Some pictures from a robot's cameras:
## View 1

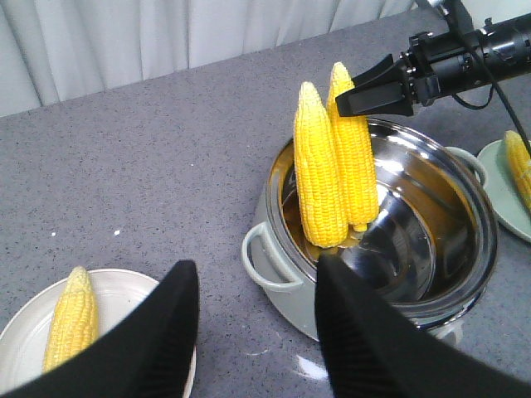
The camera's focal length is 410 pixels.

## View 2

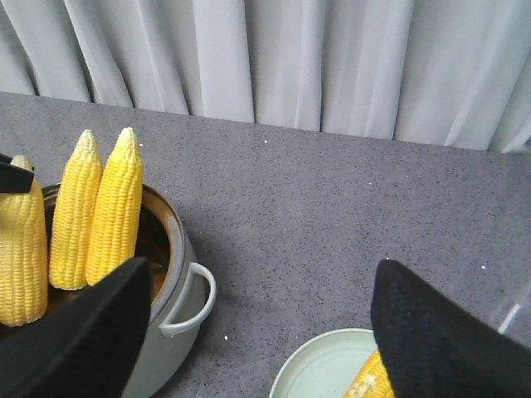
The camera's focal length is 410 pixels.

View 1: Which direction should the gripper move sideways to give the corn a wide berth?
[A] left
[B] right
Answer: B
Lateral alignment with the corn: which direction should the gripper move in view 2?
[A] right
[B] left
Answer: B
